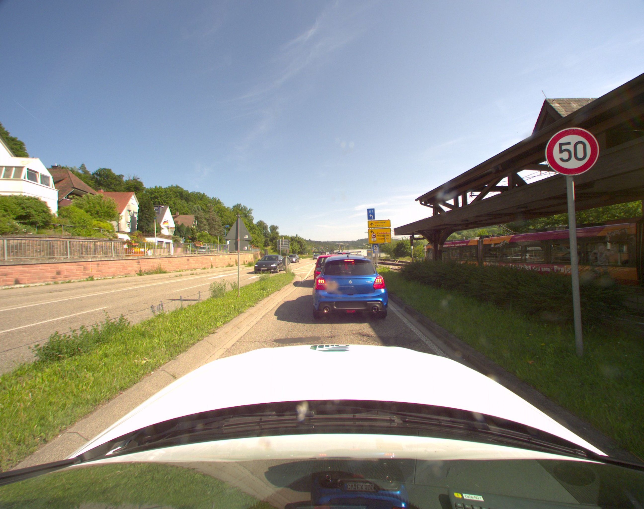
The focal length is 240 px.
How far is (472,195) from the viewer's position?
1317 cm

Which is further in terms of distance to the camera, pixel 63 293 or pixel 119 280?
pixel 119 280

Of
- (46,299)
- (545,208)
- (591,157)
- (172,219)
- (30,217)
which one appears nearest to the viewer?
(591,157)

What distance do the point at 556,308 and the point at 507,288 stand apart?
1.19 metres

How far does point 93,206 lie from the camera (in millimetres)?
25650

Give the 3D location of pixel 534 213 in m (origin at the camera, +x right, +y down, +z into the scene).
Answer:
(6.80, -1.28, 7.87)

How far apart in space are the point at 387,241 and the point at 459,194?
27.5 feet

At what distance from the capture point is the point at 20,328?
5.18 metres

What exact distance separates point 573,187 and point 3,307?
49.8 feet

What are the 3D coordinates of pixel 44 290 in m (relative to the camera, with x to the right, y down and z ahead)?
(-11.99, 1.58, 10.25)

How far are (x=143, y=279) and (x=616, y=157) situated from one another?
19.2 meters

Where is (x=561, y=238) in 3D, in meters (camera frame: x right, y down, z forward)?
(14.17, -0.84, 14.50)

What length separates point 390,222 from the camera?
63.0ft

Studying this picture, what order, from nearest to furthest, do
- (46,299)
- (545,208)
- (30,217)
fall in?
(545,208) < (46,299) < (30,217)

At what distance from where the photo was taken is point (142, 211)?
168 feet

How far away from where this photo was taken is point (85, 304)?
799 cm

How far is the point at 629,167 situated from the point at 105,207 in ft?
124

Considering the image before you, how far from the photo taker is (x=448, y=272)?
25.7 ft

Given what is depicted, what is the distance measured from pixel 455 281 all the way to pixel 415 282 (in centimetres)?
235

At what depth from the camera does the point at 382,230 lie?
1921cm

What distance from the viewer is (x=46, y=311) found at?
6.98 meters

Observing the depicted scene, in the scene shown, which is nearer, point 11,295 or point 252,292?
point 252,292

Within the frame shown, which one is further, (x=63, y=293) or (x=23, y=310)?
(x=63, y=293)
